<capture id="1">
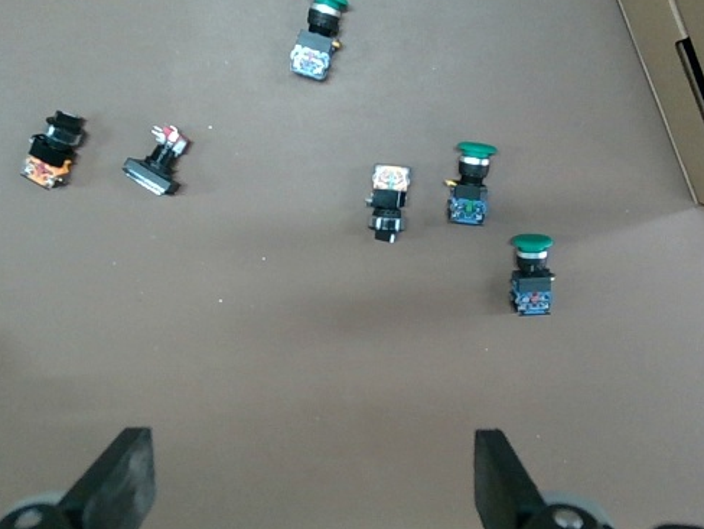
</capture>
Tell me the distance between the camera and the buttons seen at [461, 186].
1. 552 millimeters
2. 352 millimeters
1
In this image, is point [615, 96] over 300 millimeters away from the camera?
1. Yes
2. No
1
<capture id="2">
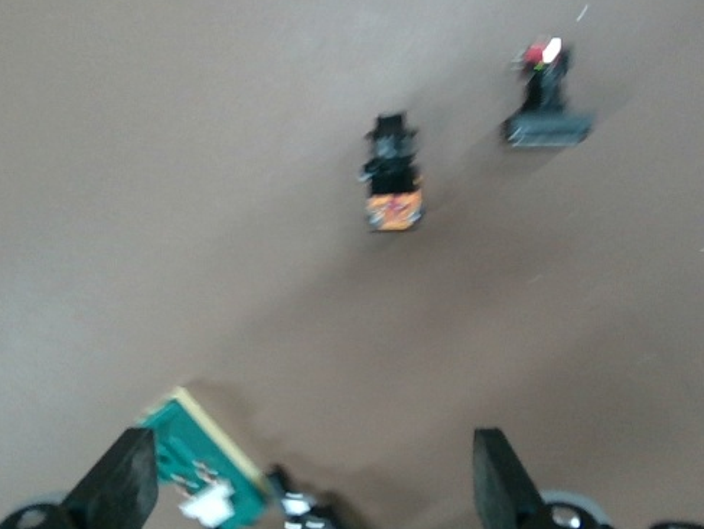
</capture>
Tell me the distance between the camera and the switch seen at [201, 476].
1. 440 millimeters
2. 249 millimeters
1
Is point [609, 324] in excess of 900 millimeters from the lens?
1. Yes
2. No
2
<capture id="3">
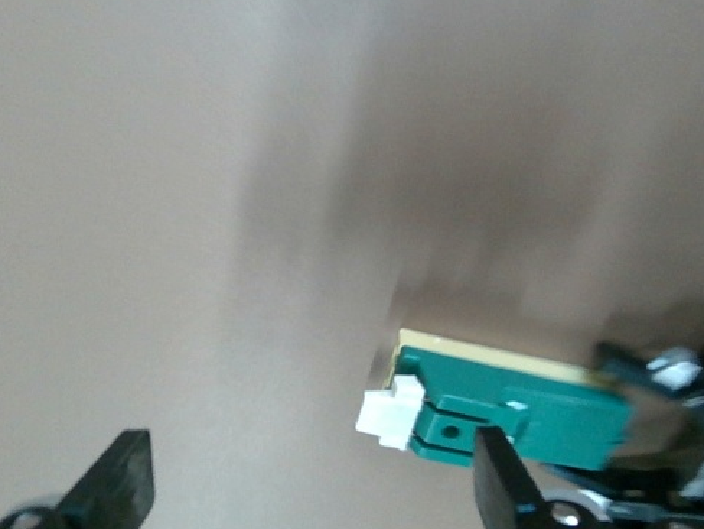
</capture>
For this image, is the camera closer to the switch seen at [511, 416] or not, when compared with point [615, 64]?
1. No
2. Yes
1
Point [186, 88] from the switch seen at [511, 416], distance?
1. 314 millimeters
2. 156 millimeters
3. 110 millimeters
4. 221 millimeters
4
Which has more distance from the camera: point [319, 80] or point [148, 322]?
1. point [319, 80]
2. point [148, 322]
2
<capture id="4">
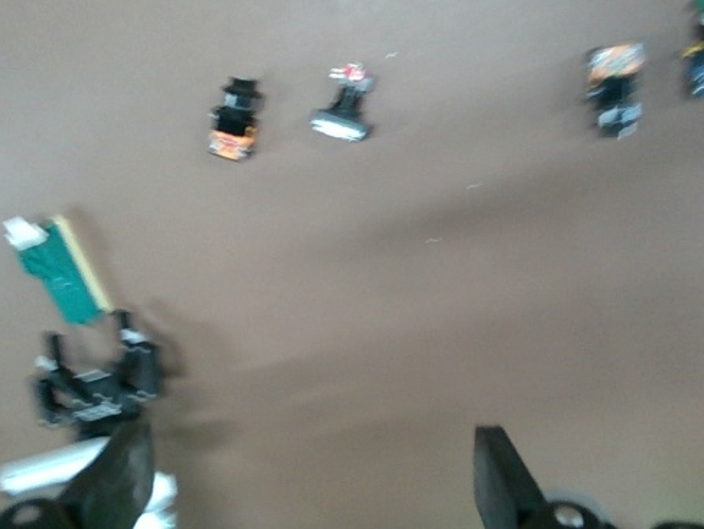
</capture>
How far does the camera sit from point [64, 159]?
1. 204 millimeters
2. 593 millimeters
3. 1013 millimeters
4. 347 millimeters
2
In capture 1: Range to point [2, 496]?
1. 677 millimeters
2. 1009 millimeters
1
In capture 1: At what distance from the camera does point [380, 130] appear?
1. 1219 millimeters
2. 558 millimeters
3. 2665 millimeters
2
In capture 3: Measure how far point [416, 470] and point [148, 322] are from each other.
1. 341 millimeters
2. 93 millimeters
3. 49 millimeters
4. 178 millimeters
4
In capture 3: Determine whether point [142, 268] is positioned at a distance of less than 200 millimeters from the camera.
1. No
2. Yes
1
